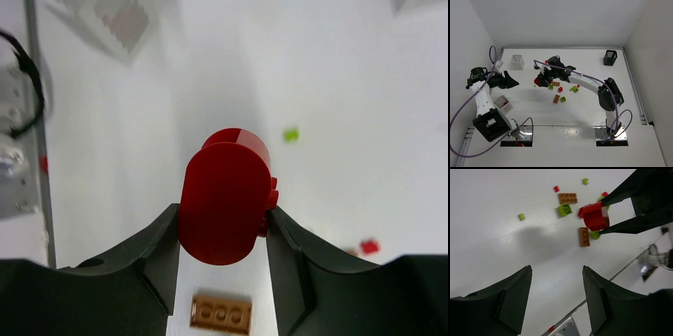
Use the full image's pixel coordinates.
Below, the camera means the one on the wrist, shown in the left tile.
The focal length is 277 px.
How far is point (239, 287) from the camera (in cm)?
29.7
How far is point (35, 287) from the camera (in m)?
0.038
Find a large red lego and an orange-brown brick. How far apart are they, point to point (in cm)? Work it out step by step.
Large red lego: at (225, 200), depth ≈ 12.1 cm
Orange-brown brick: at (221, 313), depth ≈ 28.7 cm
Difference in the image plane ≈ 13.7 cm
Depth difference = 28.7 - 12.1 = 16.6 cm
Distance = √(difference in the image plane² + depth difference²) = √(13.7² + 16.6²) = 21.5 cm
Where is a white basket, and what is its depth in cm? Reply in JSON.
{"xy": [115, 21], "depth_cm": 29.5}
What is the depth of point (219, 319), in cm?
28.6
